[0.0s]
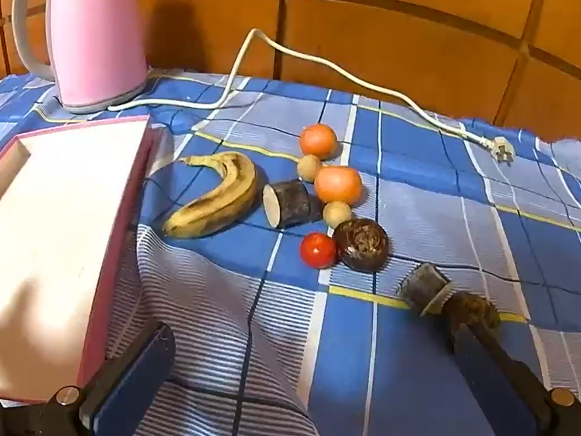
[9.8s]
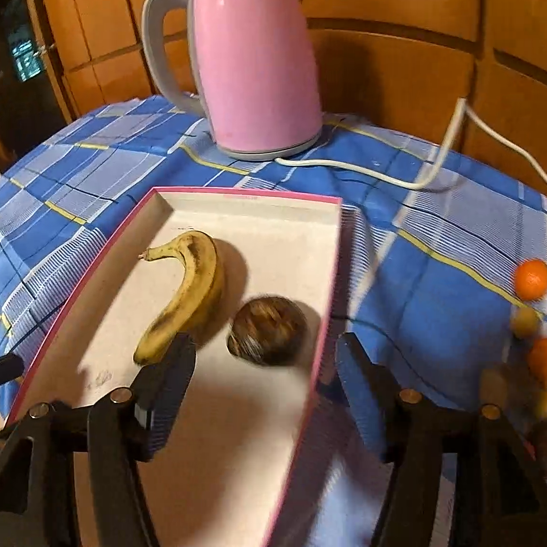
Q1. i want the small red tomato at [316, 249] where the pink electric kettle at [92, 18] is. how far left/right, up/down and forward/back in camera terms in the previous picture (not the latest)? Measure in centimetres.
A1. 28.5 to the left, 27.8 up and 7.1 forward

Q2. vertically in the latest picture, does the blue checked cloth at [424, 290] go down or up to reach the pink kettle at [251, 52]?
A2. up

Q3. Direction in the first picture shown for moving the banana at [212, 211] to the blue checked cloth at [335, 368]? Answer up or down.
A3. down

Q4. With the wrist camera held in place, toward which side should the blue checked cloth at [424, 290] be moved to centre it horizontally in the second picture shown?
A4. left

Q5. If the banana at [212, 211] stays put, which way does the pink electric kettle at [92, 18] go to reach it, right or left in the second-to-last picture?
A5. right

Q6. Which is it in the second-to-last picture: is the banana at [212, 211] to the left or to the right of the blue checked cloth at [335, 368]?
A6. left

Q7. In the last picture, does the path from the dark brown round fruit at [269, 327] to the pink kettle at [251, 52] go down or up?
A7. up

